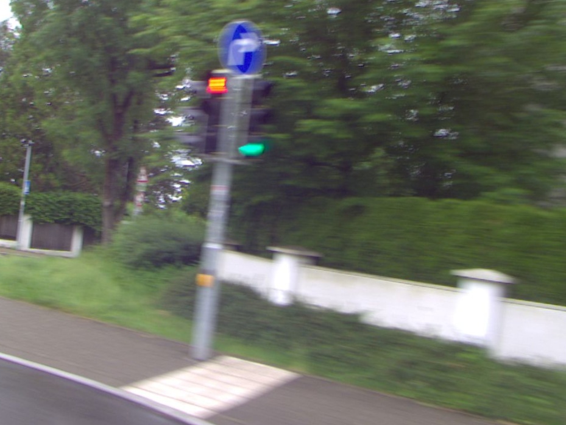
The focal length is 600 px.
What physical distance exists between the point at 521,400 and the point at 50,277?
8.61 metres

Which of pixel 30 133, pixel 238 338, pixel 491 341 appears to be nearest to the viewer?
pixel 491 341

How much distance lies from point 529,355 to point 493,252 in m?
1.25

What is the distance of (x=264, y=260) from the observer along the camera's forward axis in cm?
962

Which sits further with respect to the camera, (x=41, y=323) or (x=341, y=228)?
(x=341, y=228)

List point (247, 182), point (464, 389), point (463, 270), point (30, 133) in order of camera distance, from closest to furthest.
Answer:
point (464, 389), point (463, 270), point (247, 182), point (30, 133)

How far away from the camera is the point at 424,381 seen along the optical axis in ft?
22.3

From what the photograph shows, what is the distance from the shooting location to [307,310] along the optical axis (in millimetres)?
8535

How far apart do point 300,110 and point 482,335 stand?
3573 millimetres

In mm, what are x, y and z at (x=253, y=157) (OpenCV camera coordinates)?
(-345, -595, 6845)

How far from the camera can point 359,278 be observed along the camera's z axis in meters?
8.33

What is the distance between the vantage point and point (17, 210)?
2700 cm

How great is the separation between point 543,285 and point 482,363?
3.92 ft

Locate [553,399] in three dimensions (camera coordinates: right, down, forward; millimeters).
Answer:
(2637, 1795, 6478)

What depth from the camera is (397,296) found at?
8047mm

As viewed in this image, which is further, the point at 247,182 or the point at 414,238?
the point at 247,182

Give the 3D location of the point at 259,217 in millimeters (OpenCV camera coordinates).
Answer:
(-444, 91, 10773)

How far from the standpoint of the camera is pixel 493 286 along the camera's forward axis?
24.1 ft

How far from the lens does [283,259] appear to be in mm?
8944

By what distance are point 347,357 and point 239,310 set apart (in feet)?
6.86

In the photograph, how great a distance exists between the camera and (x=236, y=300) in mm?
9295

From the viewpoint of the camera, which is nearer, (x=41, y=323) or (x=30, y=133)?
(x=41, y=323)

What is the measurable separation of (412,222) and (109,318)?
434 cm
